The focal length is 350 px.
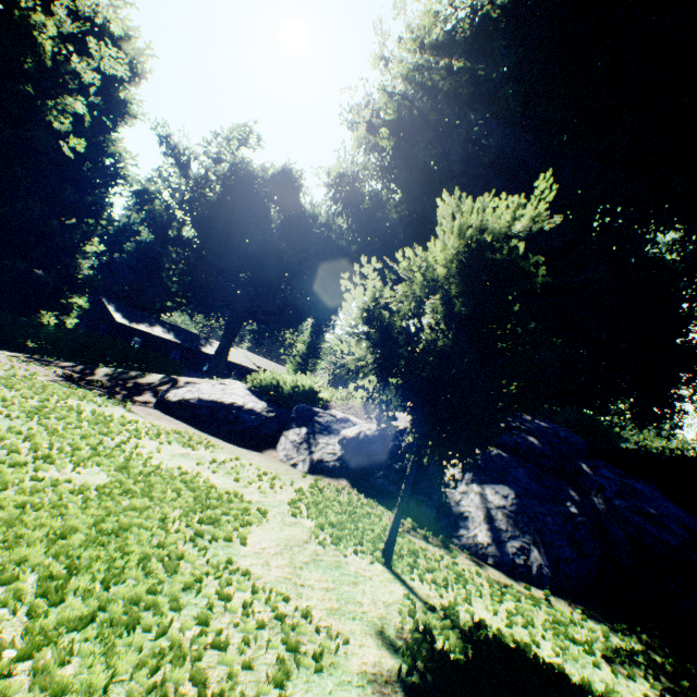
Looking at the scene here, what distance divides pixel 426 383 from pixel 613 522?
5053 mm

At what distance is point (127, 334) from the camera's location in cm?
3884

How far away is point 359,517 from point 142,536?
3553 mm

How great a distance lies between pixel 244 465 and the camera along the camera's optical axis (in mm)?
6738

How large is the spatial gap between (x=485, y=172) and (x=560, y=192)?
6538mm

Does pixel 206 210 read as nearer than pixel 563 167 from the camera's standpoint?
No

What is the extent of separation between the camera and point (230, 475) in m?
5.95

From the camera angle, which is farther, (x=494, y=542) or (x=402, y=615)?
(x=494, y=542)

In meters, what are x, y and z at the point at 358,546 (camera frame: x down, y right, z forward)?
(2.66, 0.14, 4.69)

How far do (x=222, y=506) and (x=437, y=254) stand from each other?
4293mm

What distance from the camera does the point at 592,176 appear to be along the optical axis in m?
18.0

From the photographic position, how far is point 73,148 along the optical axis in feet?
73.0

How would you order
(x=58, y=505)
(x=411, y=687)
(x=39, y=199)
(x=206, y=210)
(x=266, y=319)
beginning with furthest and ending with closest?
(x=266, y=319) → (x=206, y=210) → (x=39, y=199) → (x=58, y=505) → (x=411, y=687)

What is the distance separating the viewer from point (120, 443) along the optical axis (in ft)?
18.1

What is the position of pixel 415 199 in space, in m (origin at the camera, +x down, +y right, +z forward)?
(-8.70, 3.92, 20.41)

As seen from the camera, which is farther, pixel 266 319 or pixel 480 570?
pixel 266 319

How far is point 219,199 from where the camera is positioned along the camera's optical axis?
3566 centimetres

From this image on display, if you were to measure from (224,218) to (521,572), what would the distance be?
39341 mm

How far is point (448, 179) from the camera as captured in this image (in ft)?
69.0

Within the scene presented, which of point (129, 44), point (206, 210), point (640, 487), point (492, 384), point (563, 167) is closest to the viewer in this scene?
point (492, 384)

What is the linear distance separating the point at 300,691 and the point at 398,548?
3178mm

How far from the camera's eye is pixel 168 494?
13.6 feet

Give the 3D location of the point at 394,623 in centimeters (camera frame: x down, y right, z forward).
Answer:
(250, 42, 317)
